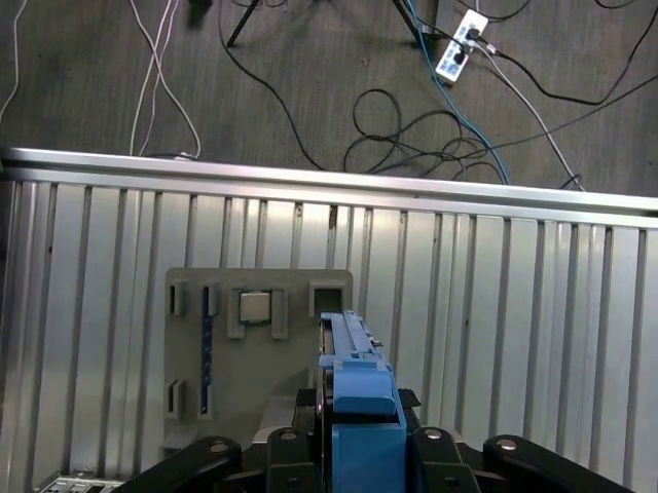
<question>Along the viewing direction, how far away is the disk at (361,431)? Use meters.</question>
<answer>0.12 metres or so.</answer>
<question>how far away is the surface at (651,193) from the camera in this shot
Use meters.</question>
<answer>Close to 1.33 metres.</answer>
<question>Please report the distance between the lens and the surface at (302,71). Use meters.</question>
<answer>Estimated at 1.31 metres.</answer>
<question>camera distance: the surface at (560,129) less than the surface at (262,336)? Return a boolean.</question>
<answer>false</answer>
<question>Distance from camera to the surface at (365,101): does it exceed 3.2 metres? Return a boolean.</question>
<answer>false</answer>
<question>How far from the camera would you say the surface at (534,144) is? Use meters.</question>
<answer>1.33 metres.</answer>
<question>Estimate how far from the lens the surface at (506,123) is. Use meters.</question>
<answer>Roughly 1.33 metres from the viewpoint.</answer>
